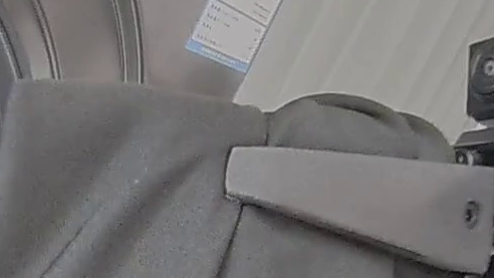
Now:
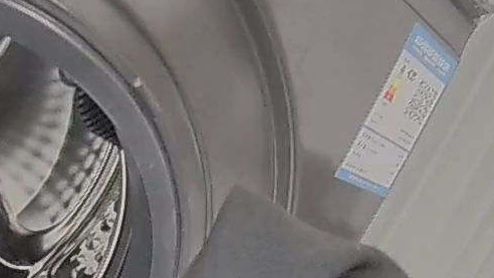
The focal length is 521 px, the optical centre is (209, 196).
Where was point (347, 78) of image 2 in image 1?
out of view
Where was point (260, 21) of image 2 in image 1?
out of view
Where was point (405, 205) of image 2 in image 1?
hidden
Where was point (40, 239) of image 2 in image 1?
out of view
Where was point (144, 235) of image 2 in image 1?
out of view
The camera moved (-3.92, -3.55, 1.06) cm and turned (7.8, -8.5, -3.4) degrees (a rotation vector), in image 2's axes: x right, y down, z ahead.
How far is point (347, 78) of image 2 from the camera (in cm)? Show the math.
Same point in image 1: out of view, so can't triangulate
Estimated depth ≈ 29.1 cm
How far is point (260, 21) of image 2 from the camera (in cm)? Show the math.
Same point in image 1: out of view, so can't triangulate
Estimated depth ≈ 24.6 cm
